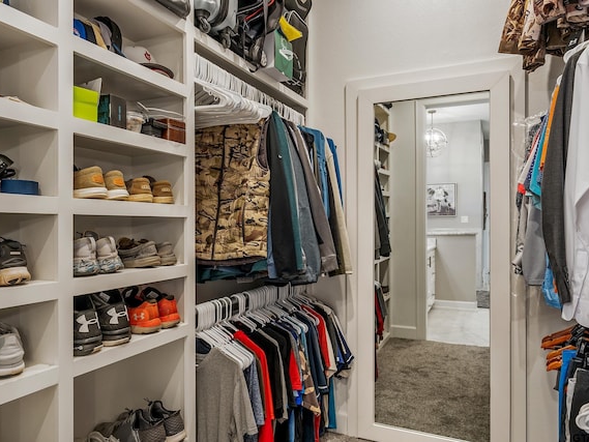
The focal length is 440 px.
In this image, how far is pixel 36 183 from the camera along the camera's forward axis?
3.98 feet

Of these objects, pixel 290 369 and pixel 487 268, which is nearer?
pixel 290 369

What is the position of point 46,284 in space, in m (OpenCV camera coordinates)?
(-0.68, 0.17, 1.19)

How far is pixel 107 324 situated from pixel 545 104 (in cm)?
222

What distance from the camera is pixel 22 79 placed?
4.25ft

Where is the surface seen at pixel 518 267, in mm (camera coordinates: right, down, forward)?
(998, 208, 2013)

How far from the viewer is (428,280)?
8.32ft

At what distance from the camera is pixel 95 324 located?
1335 mm

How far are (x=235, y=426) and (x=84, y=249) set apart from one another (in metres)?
0.90

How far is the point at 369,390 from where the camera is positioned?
262cm

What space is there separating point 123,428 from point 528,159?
185cm

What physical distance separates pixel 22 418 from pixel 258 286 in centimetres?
150

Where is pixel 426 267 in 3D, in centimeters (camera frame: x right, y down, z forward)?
(75, 26, 254)

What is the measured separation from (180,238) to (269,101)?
919 millimetres

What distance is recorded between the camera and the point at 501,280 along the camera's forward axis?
7.68 ft

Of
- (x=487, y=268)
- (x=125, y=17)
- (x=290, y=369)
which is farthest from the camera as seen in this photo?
(x=487, y=268)

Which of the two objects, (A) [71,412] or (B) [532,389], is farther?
(B) [532,389]

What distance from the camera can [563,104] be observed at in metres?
1.37

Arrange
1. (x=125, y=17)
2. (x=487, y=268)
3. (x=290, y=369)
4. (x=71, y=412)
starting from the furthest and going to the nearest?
(x=487, y=268)
(x=290, y=369)
(x=125, y=17)
(x=71, y=412)

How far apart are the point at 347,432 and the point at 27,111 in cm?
237

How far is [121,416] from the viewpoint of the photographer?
164cm

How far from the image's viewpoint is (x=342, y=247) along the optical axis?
230 cm

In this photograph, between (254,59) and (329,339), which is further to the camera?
(329,339)
